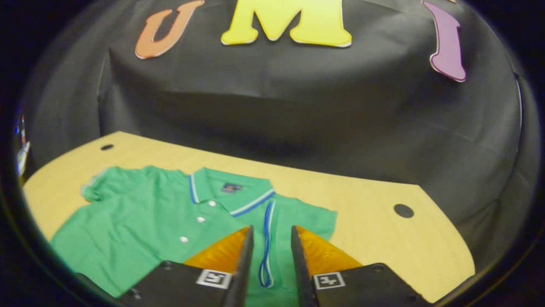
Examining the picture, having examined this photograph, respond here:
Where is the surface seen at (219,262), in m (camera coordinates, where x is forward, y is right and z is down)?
(0.083, -0.033, 0.075)

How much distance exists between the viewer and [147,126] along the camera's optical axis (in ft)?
1.767

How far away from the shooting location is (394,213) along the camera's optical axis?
0.920 ft

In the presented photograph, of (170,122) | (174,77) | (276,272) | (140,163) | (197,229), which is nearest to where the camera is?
(276,272)

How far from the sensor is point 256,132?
0.466 meters

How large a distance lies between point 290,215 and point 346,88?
330mm

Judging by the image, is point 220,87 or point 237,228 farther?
point 220,87

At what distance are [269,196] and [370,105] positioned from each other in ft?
1.082

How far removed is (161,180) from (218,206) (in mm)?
149

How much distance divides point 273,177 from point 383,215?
0.261 m

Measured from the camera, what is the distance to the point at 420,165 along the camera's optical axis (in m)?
0.369

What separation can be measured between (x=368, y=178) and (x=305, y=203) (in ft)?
0.848

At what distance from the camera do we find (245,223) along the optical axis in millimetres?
244

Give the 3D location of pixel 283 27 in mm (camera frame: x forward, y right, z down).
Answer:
(332, 25, -363)

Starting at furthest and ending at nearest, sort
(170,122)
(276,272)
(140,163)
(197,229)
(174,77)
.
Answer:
(170,122)
(174,77)
(140,163)
(197,229)
(276,272)

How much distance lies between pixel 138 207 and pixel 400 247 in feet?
1.480

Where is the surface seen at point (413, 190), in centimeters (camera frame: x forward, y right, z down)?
(36.7, 40.0, 11.9)

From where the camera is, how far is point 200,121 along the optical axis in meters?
0.483

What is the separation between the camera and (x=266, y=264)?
17.5 cm

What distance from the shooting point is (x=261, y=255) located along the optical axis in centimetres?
19.0

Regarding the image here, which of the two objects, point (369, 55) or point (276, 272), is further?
point (369, 55)

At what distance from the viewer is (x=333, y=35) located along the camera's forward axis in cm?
30.6
